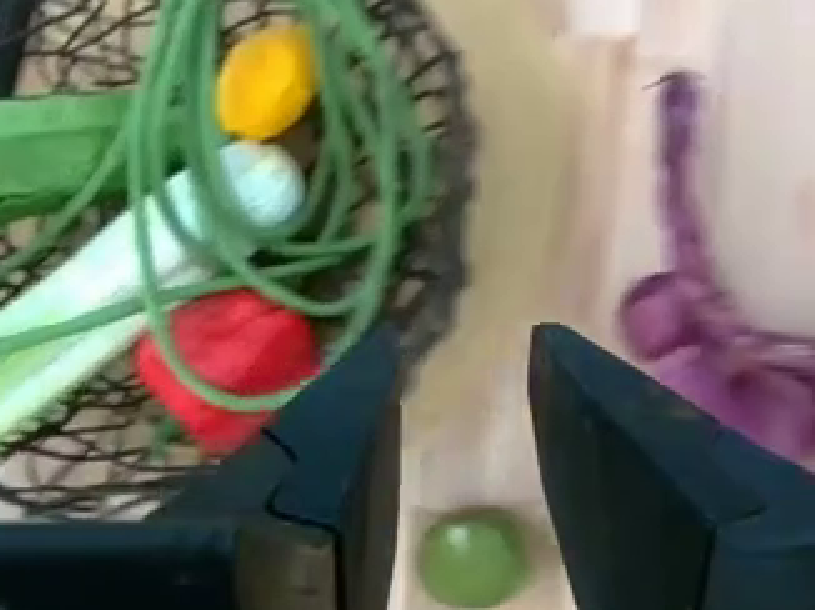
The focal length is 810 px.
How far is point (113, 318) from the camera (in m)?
0.37
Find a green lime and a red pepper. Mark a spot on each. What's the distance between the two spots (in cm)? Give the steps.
Green lime: pixel (471, 548), depth ≈ 37.4 cm
Red pepper: pixel (243, 341), depth ≈ 37.7 cm
Difference in the image plane ≈ 14.3 cm
Depth difference = 37.7 - 37.4 = 0.3 cm
Straight-line distance = sqrt(difference in the image plane^2 + depth difference^2) = sqrt(14.3^2 + 0.3^2) = 14.3 cm
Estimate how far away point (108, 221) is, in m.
0.43
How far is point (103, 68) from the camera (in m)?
0.50
